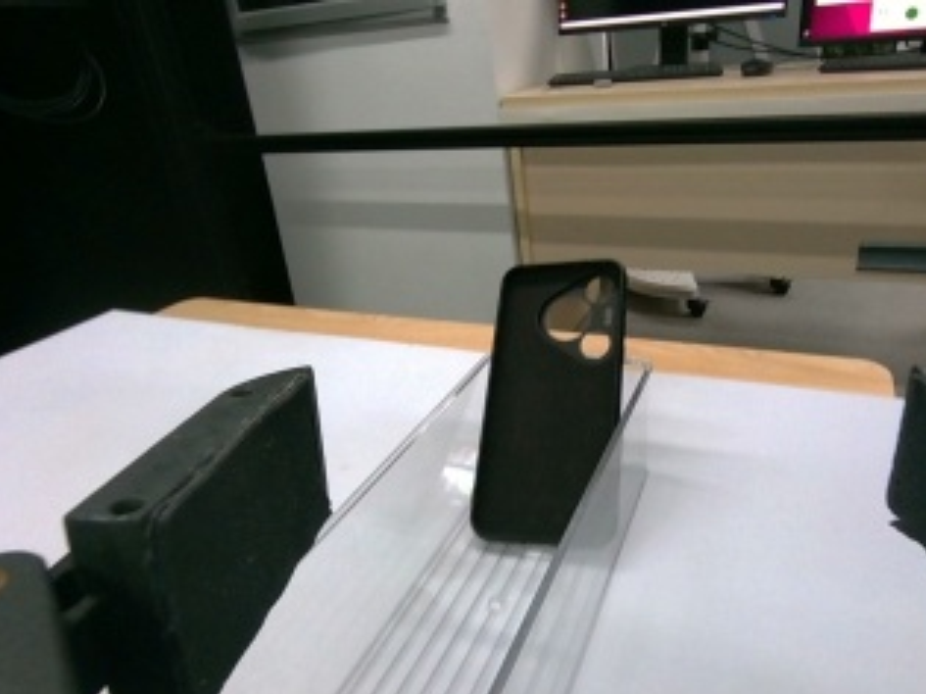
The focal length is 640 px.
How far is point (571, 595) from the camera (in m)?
0.25
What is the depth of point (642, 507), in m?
0.36
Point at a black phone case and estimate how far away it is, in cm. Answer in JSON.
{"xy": [554, 374], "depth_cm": 36.7}
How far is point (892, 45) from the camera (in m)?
1.50
